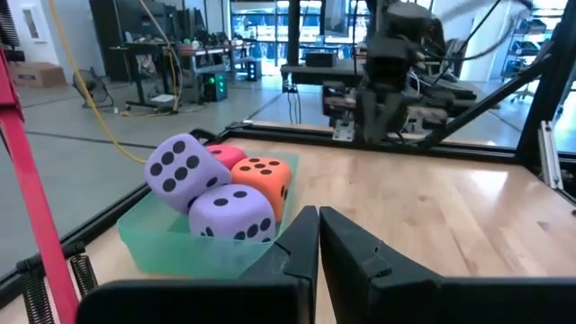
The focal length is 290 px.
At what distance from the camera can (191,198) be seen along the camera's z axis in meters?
0.35

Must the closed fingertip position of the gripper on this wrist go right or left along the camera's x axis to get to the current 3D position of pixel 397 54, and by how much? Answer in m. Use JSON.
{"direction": "right", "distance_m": 0.131}

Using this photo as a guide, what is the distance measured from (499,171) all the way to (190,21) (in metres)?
4.72

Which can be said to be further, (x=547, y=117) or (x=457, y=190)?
(x=547, y=117)

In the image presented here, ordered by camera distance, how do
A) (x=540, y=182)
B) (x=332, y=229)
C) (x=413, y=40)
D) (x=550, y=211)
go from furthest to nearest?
(x=540, y=182) → (x=550, y=211) → (x=413, y=40) → (x=332, y=229)

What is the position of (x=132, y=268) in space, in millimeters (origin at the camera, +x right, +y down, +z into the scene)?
(-193, 127, 354)

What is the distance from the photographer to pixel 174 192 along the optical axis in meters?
0.34

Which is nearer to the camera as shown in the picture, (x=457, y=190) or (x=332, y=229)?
(x=332, y=229)

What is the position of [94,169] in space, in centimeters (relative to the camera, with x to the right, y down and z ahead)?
(-169.6, 3.9, 249.4)

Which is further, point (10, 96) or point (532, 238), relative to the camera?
point (532, 238)

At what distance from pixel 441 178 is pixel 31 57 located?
6832 mm

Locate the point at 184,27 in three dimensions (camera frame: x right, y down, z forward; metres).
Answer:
(-1.594, -2.080, 4.371)

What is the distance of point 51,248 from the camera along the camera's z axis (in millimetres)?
181

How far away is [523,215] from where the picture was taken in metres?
0.51

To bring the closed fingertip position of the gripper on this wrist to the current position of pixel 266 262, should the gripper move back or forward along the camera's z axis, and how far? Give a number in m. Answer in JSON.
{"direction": "back", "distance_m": 0.045}

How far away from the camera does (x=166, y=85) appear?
4399 mm

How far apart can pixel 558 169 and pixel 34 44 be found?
22.702ft

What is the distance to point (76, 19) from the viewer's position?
4.62 meters

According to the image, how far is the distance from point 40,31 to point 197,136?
614.6 cm

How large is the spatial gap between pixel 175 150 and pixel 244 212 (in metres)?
0.12

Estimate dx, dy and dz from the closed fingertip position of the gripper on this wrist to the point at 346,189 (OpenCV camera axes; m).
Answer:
(0.100, 0.028, 0.459)

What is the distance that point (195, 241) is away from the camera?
31.8cm

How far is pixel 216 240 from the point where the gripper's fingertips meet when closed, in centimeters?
22.9

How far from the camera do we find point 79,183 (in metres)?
2.27

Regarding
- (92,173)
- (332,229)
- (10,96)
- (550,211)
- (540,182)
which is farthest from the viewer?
(92,173)

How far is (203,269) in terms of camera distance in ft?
1.11

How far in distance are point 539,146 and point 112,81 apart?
588.5 centimetres
